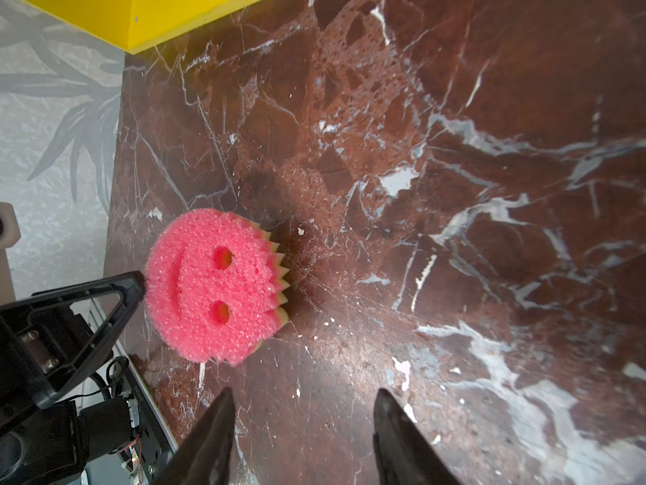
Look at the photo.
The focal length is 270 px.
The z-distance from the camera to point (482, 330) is 13.8 cm.
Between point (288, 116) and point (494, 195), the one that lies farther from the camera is point (288, 116).
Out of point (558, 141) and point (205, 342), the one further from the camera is point (205, 342).
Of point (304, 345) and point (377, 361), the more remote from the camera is point (304, 345).
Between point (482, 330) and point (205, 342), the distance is 17.1 cm.
